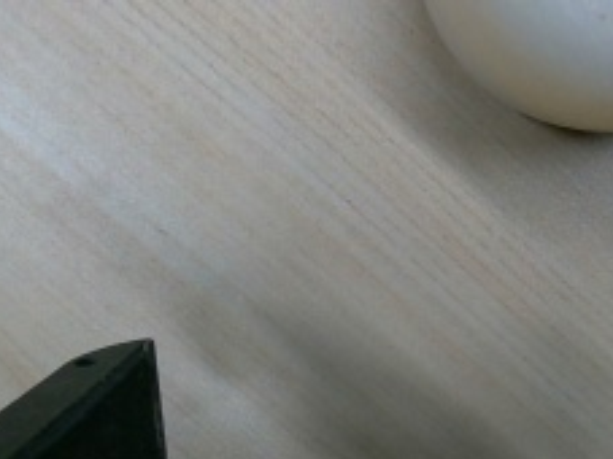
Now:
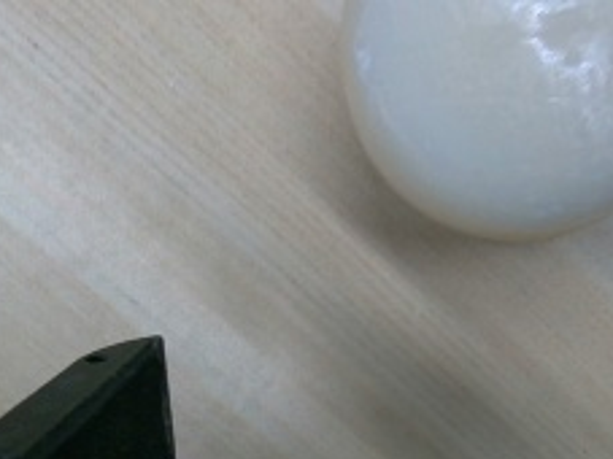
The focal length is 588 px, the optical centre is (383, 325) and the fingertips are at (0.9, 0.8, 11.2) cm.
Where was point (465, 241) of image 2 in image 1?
[553, 146]
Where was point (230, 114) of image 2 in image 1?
[270, 2]
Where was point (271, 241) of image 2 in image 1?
[321, 154]
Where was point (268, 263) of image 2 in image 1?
[317, 180]
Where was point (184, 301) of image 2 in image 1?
[221, 227]
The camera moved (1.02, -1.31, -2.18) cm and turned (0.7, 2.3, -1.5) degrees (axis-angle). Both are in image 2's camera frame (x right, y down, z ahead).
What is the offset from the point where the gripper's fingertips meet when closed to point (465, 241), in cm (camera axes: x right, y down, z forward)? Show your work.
Same point in image 1: (553, 146)
Lens distortion: small
With the camera's turn undone = (553, 146) rotated by (-0.7, -2.3, 1.5) degrees = (532, 160)
Parallax in y = 160 - 241 = -81 px
Pixels from centre = 160 - 325 = -165 px
Depth = (focal length · move down - pixels from centre · move ahead) / parallax = (588 · (-1.31) - (-165) · (-2.18)) / (-81) = (-770.28 - 359.7) / (-81) = -1129.98 / (-81) = 14.0 cm
Right of the camera = (x - centre x) · depth / focal length = (465 - 383) · 14.0 / 588 = 2.0 cm
Down from the camera = (y - centre y) · depth / focal length = (241 - 325) · 14.0 / 588 = -2.0 cm
From the fingertips = (right, down, depth) - fingertips = (2.0, -2.0, 14.0) - (0.9, 0.8, 11.2) = (1.1, -2.8, 2.8) cm
Would the fingertips close on that exact spot? no
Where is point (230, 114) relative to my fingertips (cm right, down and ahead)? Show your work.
Same point in image 1: (270, 2)
Lens distortion: small
With the camera's turn undone = (270, 2) rotated by (-0.7, -2.3, 1.5) degrees = (255, 6)
Parallax in y = 6 - 114 = -108 px
Pixels from centre = 6 - 325 = -319 px
Depth = (focal length · move down - pixels from centre · move ahead) / parallax = (588 · (-1.31) - (-319) · (-2.18)) / (-108) = (-770.28 - 695.42) / (-108) = -1465.7 / (-108) = 13.6 cm
Right of the camera = (x - centre x) · depth / focal length = (230 - 383) · 13.6 / 588 = -3.5 cm
Down from the camera = (y - centre y) · depth / focal length = (114 - 325) · 13.6 / 588 = -4.9 cm
From the fingertips = (right, down, depth) - fingertips = (-3.5, -4.9, 13.6) - (0.9, 0.8, 11.2) = (-4.4, -5.7, 2.4) cm
Would the fingertips close on that exact spot? no
